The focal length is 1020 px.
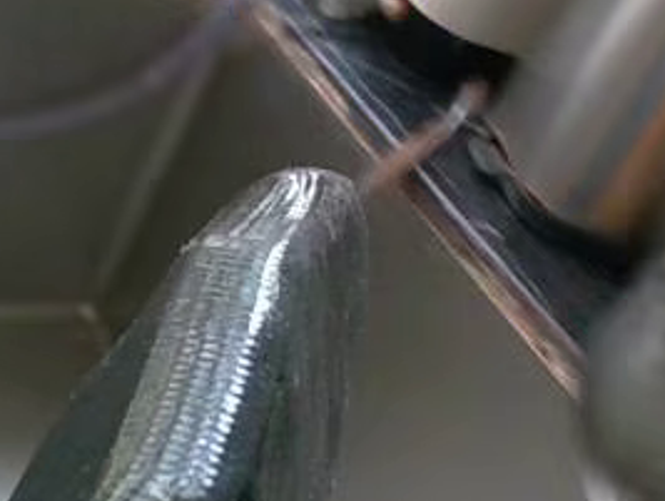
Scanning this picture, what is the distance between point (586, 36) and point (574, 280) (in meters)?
0.108

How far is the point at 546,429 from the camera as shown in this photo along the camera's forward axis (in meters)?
0.370

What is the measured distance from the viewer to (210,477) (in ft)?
0.195

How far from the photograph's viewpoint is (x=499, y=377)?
0.389 m

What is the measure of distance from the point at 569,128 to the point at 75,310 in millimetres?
319

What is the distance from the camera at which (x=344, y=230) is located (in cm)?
9.2

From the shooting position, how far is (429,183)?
0.431 meters

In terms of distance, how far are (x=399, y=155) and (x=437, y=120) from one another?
0.047 meters

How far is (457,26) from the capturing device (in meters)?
0.503

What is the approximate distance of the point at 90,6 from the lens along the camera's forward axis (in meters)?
0.485

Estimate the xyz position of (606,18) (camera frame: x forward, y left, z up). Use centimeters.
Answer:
(41.2, -11.9, 10.1)

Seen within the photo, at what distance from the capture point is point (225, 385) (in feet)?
0.212

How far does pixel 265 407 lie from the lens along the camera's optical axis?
6.4 cm

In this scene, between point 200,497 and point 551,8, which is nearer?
point 200,497

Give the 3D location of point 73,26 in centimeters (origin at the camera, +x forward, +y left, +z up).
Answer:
(48.8, 12.3, 10.9)

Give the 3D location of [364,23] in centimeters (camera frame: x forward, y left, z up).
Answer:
(53.8, -1.8, 12.5)

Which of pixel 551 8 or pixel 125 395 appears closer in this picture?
pixel 125 395

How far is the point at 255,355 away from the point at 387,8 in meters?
0.484

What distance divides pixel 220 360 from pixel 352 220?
0.104 ft

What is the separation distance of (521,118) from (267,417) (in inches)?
15.77

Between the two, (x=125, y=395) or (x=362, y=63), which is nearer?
(x=125, y=395)
